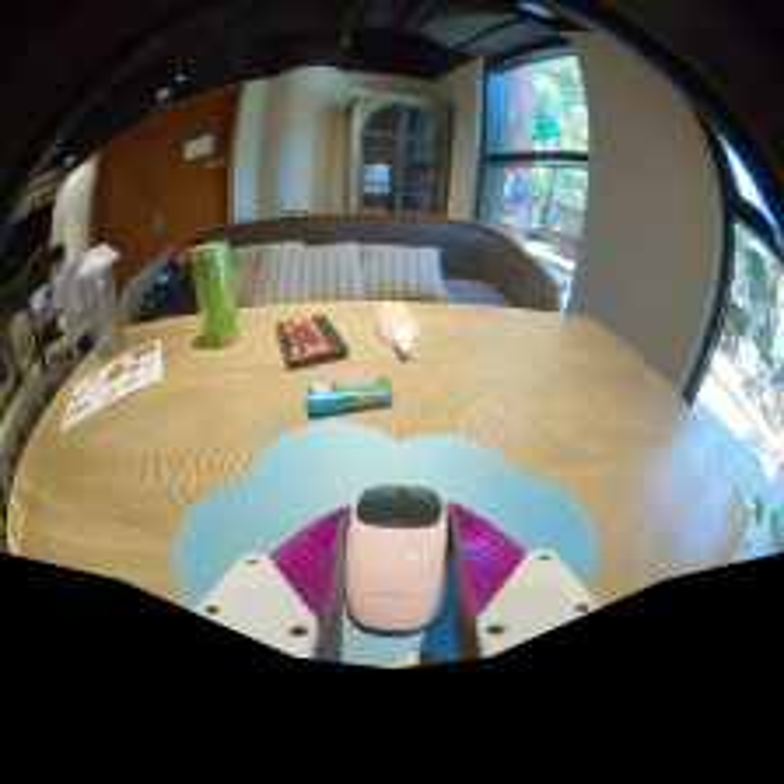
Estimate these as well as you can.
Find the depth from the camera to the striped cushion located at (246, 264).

1152 millimeters

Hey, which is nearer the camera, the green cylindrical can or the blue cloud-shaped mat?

the blue cloud-shaped mat

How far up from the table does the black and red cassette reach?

17 millimeters

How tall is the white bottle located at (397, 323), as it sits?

25 millimeters

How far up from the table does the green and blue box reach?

22 millimeters

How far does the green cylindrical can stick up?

143 millimeters

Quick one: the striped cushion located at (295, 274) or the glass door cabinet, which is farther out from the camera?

the glass door cabinet

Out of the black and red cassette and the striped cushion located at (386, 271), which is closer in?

the black and red cassette

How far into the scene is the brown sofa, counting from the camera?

1339 millimeters

